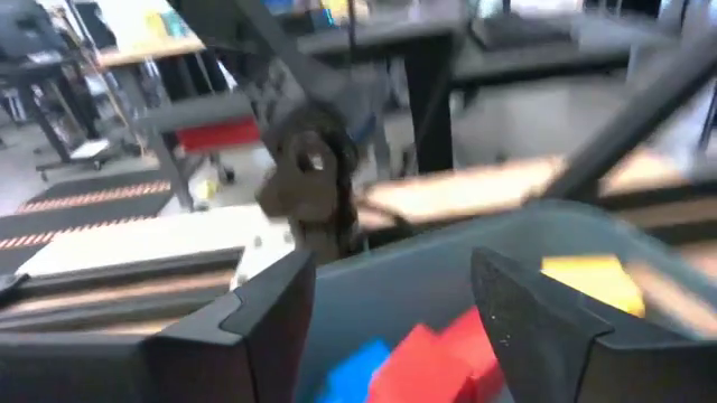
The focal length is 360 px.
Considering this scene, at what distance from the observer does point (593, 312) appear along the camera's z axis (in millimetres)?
67

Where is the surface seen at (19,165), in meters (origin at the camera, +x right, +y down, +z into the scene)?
(-3.646, -0.427, 3.828)

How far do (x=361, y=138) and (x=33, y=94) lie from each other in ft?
14.183

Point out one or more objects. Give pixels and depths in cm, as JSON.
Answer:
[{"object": "red block", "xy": [431, 358], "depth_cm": 17.1}]

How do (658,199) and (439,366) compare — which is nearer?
(439,366)

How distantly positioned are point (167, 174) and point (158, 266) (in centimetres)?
190.4

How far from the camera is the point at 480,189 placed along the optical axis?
1.277 feet

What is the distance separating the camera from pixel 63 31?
3373mm

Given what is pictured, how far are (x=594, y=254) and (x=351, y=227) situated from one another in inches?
6.20

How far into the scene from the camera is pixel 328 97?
0.734ft

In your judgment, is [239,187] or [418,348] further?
[239,187]

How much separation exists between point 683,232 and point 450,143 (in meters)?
0.472

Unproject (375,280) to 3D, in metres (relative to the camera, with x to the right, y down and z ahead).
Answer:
(0.008, 0.043, 0.208)

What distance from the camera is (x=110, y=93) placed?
144.31 inches

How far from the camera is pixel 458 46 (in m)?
0.634

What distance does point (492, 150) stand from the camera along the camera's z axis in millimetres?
2323

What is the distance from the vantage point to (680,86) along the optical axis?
0.695 ft

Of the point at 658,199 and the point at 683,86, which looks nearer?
the point at 683,86
